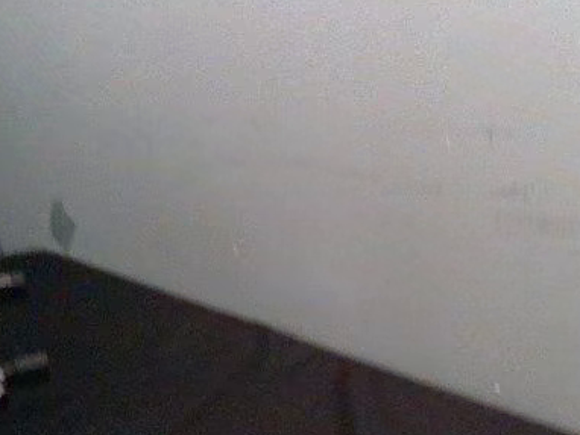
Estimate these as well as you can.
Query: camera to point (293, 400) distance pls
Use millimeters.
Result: 486
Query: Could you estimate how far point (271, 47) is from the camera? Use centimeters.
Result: 51.0
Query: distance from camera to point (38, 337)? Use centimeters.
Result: 63.9
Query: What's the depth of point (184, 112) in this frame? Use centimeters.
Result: 60.7
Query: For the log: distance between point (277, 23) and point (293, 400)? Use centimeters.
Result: 30.8
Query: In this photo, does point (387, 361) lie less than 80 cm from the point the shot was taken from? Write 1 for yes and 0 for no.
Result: 1
